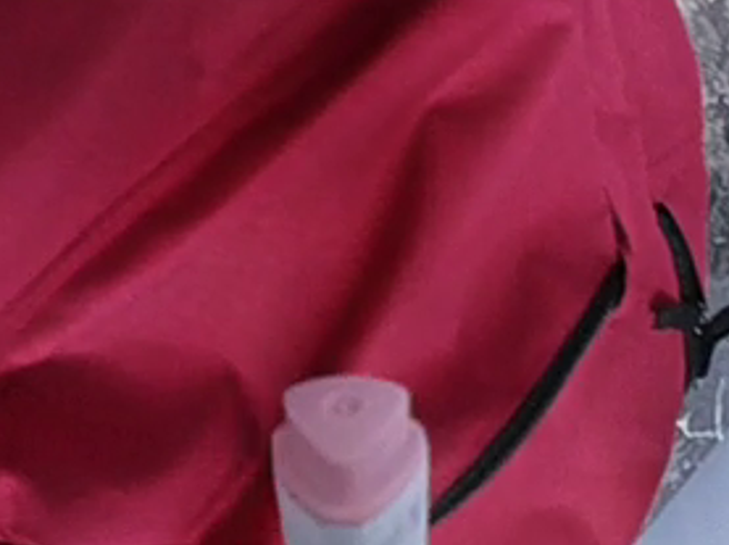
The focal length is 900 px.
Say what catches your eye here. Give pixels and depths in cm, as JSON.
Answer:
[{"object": "pink cap", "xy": [351, 462], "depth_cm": 7.1}, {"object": "bag", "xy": [185, 251], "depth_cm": 20.8}]

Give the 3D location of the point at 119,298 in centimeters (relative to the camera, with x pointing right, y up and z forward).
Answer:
(-5.7, -0.7, 20.6)

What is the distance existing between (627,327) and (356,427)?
1.042 feet

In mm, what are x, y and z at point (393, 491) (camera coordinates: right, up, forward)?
(2, -18, 72)

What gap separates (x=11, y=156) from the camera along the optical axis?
136mm

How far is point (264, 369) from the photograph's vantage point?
0.860 ft

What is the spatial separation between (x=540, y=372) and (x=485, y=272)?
0.04 meters

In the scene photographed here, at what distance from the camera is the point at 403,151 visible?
0.24 m

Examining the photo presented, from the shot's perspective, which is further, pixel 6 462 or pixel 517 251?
pixel 517 251

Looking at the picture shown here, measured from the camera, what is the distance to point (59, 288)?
0.657ft

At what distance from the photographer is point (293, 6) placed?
0.586ft

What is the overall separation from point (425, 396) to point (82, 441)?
0.10 m

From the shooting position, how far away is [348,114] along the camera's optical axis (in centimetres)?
21.4

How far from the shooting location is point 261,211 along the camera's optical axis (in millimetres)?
219

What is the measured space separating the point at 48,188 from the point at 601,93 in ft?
0.66

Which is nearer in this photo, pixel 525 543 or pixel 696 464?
pixel 525 543

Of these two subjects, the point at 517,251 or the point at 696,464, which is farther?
the point at 696,464

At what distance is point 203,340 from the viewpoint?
9.60 inches
